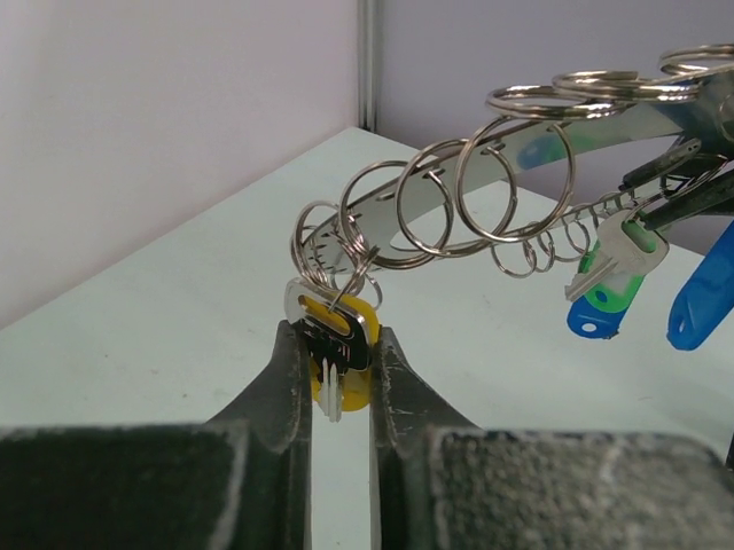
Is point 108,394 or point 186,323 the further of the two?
point 186,323

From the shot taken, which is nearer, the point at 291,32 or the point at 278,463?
the point at 278,463

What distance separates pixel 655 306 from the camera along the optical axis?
0.61 meters

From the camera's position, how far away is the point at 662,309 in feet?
1.99

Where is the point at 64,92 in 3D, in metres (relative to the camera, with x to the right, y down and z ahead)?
(-0.331, -0.200, 0.528)

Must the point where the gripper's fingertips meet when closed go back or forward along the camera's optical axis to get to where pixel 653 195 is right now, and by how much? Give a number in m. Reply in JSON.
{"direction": "forward", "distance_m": 0.019}

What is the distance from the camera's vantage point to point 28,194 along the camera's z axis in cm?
54.1

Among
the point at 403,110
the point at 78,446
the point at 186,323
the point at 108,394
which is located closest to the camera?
the point at 78,446

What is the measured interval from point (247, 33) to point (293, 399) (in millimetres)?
711

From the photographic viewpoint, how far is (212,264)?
656 mm

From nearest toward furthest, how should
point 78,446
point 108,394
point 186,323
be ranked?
point 78,446 → point 108,394 → point 186,323

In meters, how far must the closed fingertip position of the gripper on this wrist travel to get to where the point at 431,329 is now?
0.44

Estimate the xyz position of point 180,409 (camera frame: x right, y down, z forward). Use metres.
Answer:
(-0.190, 0.137, 0.496)

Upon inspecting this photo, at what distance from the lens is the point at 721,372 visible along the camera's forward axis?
540mm

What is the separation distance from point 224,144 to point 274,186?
0.10 meters

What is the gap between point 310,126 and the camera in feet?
2.84

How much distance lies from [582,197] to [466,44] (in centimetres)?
31.0

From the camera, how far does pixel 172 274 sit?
2.102 ft

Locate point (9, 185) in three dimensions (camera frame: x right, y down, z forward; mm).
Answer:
(-388, -98, 521)

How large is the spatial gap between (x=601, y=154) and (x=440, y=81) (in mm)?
293

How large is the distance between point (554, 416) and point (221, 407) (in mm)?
336

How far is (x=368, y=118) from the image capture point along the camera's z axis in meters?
0.97

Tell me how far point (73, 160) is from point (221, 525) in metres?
0.65

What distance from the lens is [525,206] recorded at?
759 mm

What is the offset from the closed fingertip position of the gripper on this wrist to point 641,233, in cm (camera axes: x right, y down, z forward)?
(10.5, -3.4, 3.1)

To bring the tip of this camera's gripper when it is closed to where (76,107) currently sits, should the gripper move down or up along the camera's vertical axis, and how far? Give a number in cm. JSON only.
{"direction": "up", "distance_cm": 20.8}

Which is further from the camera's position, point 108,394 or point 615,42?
point 615,42
